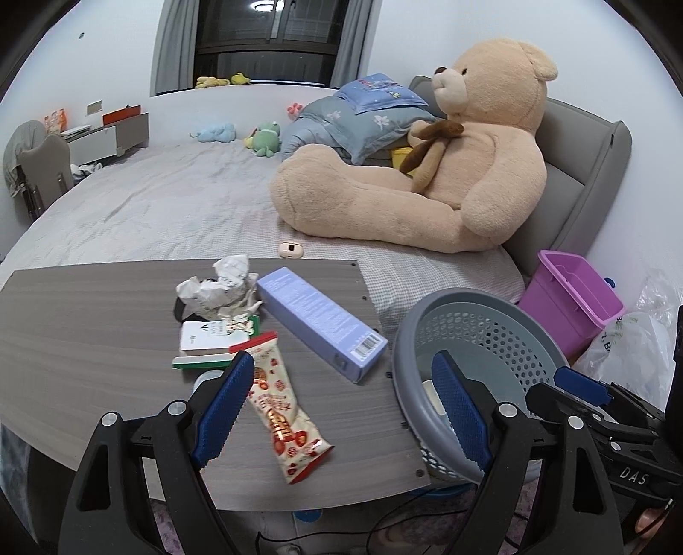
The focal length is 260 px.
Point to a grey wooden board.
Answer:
[86, 333]

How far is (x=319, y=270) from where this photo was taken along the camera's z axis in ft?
1.19

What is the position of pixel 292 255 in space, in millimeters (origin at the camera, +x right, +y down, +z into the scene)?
(-106, -76, 542)

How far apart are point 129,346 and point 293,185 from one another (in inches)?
17.18

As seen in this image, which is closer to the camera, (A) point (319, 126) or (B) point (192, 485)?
(B) point (192, 485)

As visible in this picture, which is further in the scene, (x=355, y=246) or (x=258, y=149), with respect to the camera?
(x=258, y=149)

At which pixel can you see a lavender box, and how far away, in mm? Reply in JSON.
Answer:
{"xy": [320, 322], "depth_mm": 252}

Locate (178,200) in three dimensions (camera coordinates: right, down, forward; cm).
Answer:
(-51.7, -28.8, 67.2)

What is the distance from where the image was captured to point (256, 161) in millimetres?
1056

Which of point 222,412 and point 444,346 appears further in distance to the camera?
point 444,346

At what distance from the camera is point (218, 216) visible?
0.63m

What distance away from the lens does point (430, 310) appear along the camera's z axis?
0.31 metres

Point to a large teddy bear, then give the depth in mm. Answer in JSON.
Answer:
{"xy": [427, 170], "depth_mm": 676}

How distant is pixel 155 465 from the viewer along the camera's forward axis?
0.14m

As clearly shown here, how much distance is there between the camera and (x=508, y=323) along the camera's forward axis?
1.110 feet

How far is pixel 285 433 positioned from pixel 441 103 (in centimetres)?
90.3

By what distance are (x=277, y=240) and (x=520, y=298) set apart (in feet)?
2.21

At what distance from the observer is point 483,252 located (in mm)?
702

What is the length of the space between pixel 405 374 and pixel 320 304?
109 millimetres

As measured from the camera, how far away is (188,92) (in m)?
1.11
